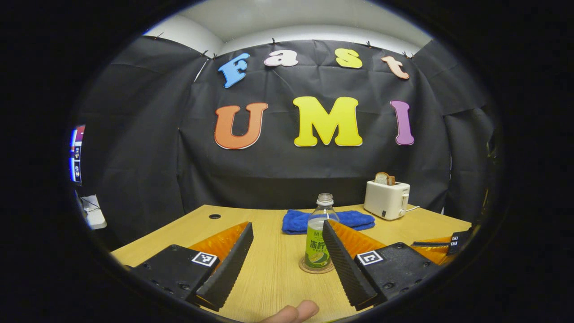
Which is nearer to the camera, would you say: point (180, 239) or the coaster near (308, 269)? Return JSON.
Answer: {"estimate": "coaster near (308, 269)"}
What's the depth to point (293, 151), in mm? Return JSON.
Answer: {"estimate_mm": 639}
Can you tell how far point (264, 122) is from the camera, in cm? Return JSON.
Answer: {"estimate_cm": 66.0}
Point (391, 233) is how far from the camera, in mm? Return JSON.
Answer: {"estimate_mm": 319}
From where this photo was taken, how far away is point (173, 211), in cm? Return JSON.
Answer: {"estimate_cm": 56.7}
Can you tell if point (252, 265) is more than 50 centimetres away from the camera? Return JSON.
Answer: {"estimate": false}
